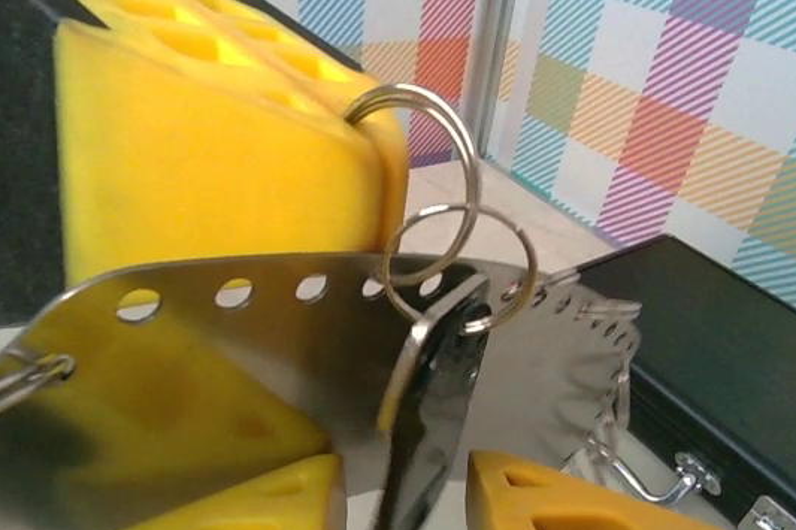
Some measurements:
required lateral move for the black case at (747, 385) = right
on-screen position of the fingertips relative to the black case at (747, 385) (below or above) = below
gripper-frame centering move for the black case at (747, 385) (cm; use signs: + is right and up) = (25.8, -20.0)
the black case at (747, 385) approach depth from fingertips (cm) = 28.2
